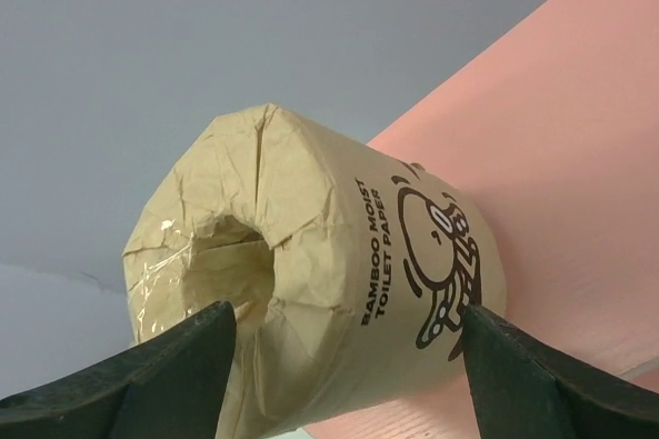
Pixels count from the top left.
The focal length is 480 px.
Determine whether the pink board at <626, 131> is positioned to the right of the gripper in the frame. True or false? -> True
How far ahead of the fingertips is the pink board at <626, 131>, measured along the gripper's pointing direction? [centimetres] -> 9 centimetres more.
